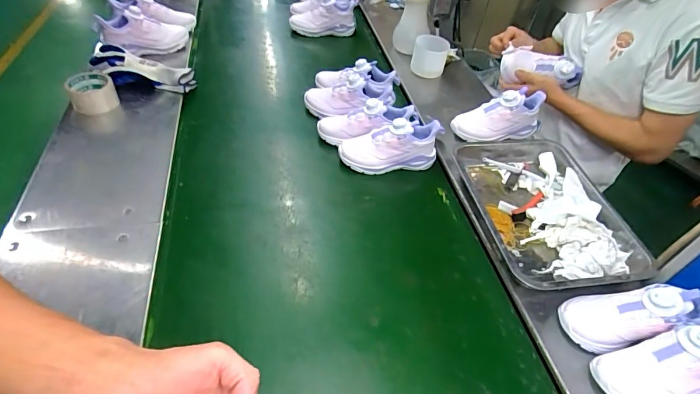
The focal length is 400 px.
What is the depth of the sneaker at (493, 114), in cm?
89.2
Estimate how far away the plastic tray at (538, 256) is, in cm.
76.4
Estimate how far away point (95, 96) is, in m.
0.876
